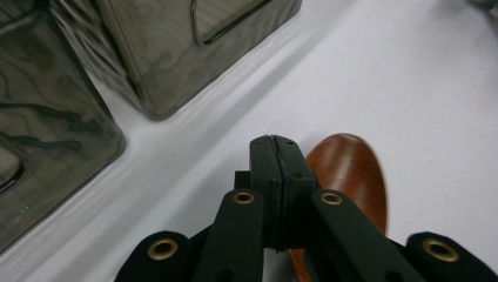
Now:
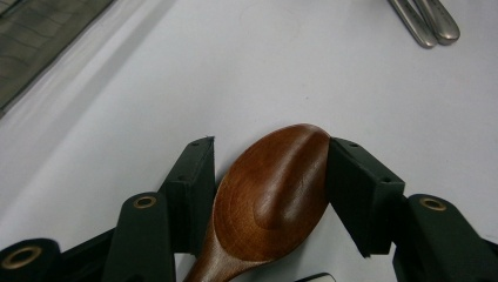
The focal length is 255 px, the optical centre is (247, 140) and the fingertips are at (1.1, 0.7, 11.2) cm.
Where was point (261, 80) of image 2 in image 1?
[388, 133]
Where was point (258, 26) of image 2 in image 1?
[390, 81]
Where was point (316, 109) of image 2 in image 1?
[439, 174]
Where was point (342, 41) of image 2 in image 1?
[472, 111]
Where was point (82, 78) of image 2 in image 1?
[235, 95]
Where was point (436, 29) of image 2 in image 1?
out of view
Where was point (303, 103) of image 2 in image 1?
[427, 165]
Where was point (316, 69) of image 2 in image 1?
[443, 134]
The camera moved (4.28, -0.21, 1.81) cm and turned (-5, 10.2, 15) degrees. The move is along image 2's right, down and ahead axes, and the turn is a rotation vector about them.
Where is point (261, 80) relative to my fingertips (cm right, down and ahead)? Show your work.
In image 1: (388, 133)
Lens distortion: small
Without the rotation = (388, 133) rotated by (5, -10.2, -15) degrees = (326, 84)
Shift in x = 326 - 261 = 65 px
Pixels from centre = 326 - 247 = 79 px
Depth = (focal length * move right - pixels from centre * move ahead) / shift = (255 * 4.28 - 79 * 1.81) / 65 = (1091.4 - 142.99) / 65 = 948.41 / 65 = 14.6 cm
Right of the camera = (x - centre x) * depth / focal length = (261 - 247) * 14.6 / 255 = 0.8 cm
Down from the camera = (y - centre y) * depth / focal length = (80 - 140) * 14.6 / 255 = -3.4 cm
Offset = (right, down, depth) - fingertips = (0.8, -3.4, 14.6) - (1.1, 0.7, 11.2) = (-0.3, -4.1, 3.4) cm
Would closing now pinch that exact spot? no
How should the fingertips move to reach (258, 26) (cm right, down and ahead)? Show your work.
In image 1: (390, 81)
Lens distortion: small
Without the rotation = (390, 81) rotated by (5, -10.2, -15) degrees = (317, 34)
Shift in x = 317 - 258 = 59 px
Pixels from centre = 317 - 247 = 70 px
Depth = (focal length * move right - pixels from centre * move ahead) / shift = (255 * 4.28 - 70 * 1.81) / 59 = (1091.4 - 126.7) / 59 = 964.7 / 59 = 16.4 cm
Right of the camera = (x - centre x) * depth / focal length = (258 - 247) * 16.4 / 255 = 0.7 cm
Down from the camera = (y - centre y) * depth / focal length = (26 - 140) * 16.4 / 255 = -7.3 cm
Offset = (right, down, depth) - fingertips = (0.7, -7.3, 16.4) - (1.1, 0.7, 11.2) = (-0.4, -8.0, 5.2) cm
Would closing now pinch that exact spot? no
